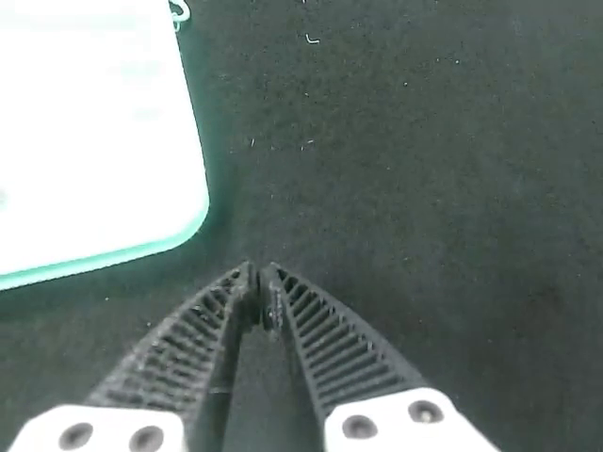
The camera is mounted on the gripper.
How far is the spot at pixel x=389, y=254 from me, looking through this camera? 18.1 centimeters
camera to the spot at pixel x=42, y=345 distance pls 15.2 centimeters
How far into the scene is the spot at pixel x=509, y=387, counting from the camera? 16.4 centimeters
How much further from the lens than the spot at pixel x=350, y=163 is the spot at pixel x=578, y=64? 4.4 centimeters
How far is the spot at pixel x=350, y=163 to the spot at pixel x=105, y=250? 11.1 centimeters
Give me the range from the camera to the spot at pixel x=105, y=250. 16.5 centimeters
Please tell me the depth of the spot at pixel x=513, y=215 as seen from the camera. 19.6 centimeters
